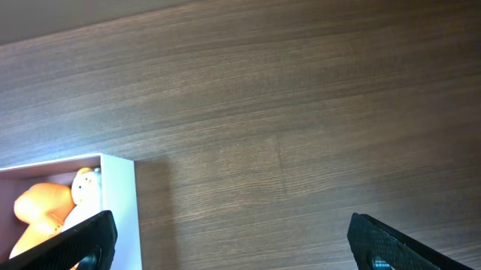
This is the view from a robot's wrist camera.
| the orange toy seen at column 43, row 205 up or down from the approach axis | down |
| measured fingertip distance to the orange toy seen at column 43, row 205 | 0.357 meters |
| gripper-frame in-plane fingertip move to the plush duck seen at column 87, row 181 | left 0.221 meters; down 0.137 meters |
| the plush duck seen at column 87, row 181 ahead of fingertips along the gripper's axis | 0.218 meters |
